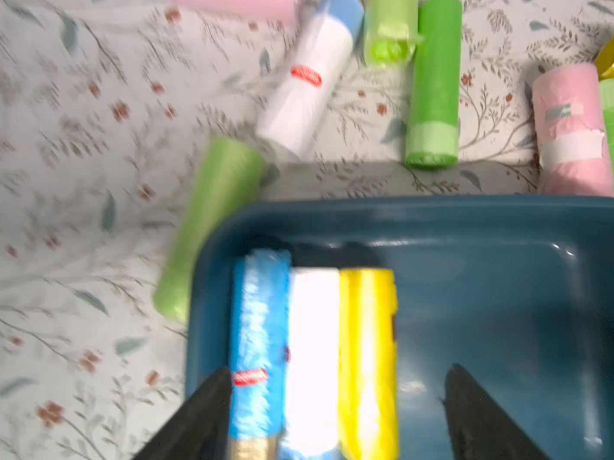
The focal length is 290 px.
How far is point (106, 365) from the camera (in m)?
0.243
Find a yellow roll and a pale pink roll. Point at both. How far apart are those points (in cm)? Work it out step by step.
Yellow roll: pixel (369, 439), depth ≈ 20.1 cm
Pale pink roll: pixel (575, 159), depth ≈ 25.1 cm
Offset in the image plane ≈ 26.3 cm
Depth offset = 25.1 - 20.1 = 5.0 cm
Total distance = √(offset in the image plane² + depth offset²) = √(26.3² + 5.0²) = 26.8 cm
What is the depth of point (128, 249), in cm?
25.7
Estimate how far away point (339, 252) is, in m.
0.262
